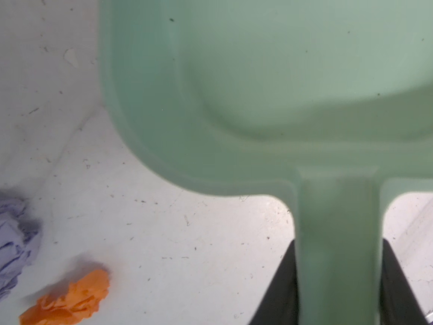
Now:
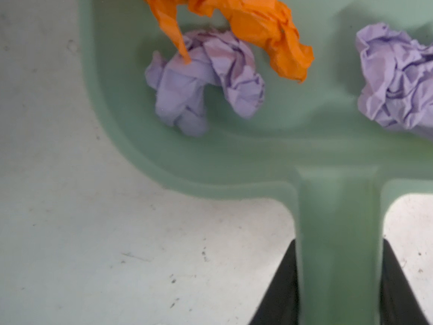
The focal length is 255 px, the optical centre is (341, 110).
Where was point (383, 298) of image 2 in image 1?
on the gripper
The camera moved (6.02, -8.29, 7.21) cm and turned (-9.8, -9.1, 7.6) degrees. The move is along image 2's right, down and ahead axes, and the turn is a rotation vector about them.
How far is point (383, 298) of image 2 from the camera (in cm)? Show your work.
Match in image 1: it moves with the camera, so can't triangulate
Depth: about 7.4 cm
